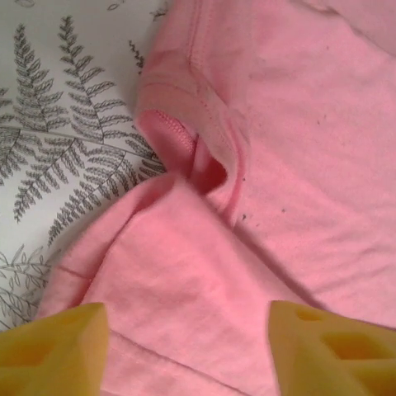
| estimated 3D distance, the spot at (105, 370) to the pink cloth at (286, 165) (cm) | 15.4 |
| 3D dist the spot at (123, 186) to the spot at (252, 345) (cm) | 13.2 |
| Distance (the spot at (100, 323), the spot at (304, 162)) (cm) | 15.7 |
| the pink cloth at (286, 165) z distance from camera (cm) | 19.6 |
| lens-to-spot at (100, 323) distance (cm) | 8.6 |
| Euclidean distance the spot at (351, 21) to the spot at (228, 271) (cm) | 16.9 |
| estimated depth of the spot at (351, 21) (cm) | 19.9 |
